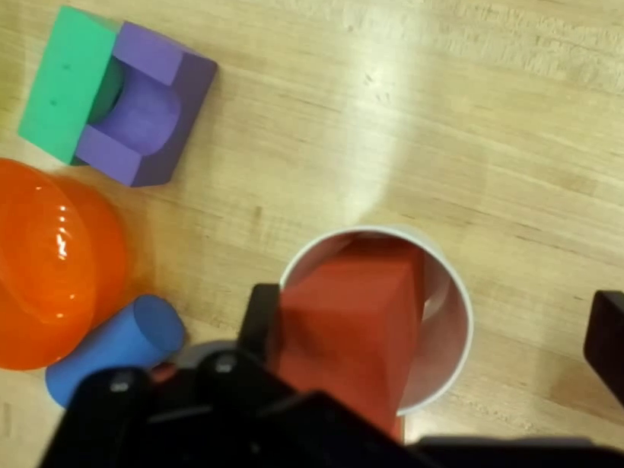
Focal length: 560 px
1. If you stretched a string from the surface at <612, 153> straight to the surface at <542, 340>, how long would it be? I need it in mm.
101mm
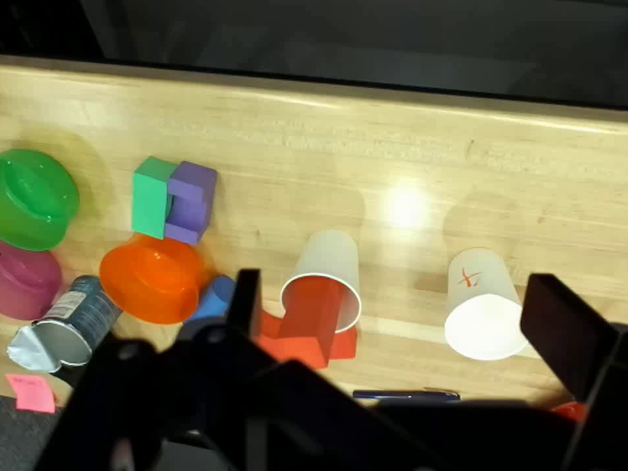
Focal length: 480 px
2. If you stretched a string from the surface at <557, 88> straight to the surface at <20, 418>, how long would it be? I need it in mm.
3491mm
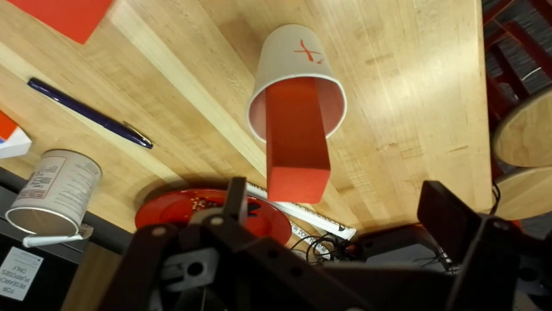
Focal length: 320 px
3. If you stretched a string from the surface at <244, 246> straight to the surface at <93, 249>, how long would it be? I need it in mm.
3332mm
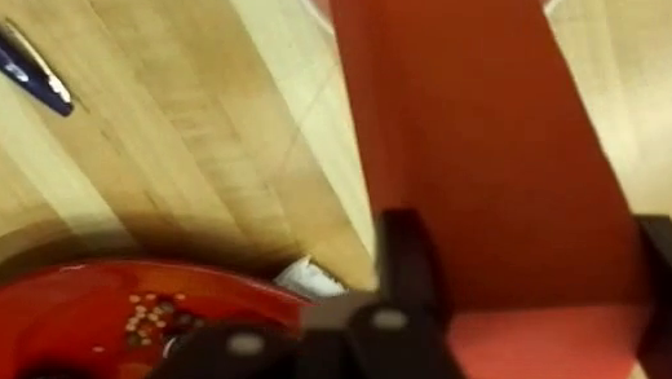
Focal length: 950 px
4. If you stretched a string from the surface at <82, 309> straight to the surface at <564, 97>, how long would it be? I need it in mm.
373mm
